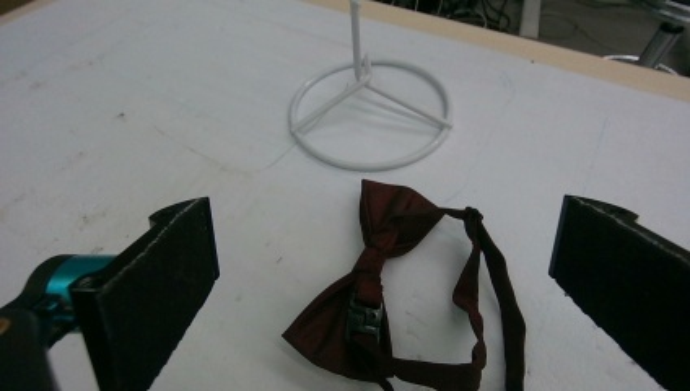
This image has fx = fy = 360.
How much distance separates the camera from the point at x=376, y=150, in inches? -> 10.8 in
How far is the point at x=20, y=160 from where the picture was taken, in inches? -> 11.6 in
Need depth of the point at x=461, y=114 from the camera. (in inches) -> 11.5 in
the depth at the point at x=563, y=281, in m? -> 0.089 m
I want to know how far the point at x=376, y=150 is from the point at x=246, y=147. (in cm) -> 10.5 cm
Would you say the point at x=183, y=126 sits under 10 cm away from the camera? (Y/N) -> N
